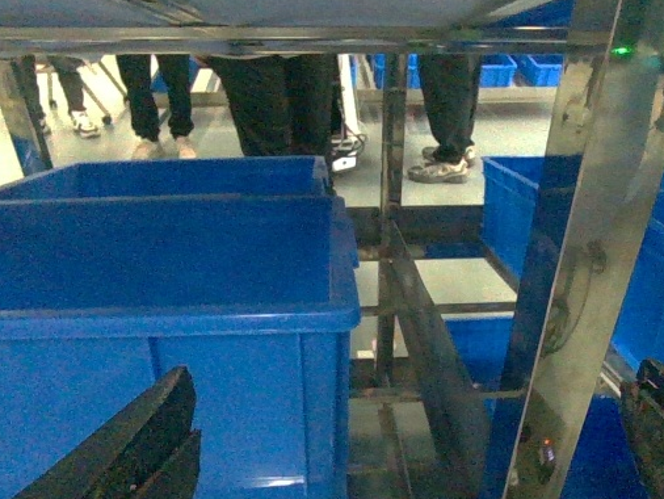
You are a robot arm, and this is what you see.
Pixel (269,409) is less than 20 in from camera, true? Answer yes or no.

Yes.

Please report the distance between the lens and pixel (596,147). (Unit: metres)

0.207 m.

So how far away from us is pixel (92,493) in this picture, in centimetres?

7.4 cm.

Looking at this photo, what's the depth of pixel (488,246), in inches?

41.0 in.

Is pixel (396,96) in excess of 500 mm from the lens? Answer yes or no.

Yes.

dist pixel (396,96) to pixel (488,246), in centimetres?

34.7 cm.

